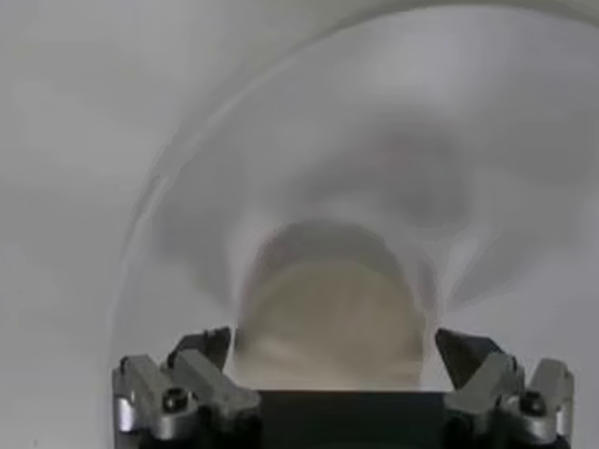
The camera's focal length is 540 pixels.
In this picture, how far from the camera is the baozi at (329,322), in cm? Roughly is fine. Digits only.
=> 25
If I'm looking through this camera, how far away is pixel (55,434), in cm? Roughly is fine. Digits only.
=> 25
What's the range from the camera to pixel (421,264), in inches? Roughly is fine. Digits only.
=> 10
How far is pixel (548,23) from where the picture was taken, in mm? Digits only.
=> 228
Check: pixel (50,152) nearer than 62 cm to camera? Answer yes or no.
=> Yes
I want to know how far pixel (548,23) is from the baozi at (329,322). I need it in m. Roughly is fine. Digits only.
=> 0.16
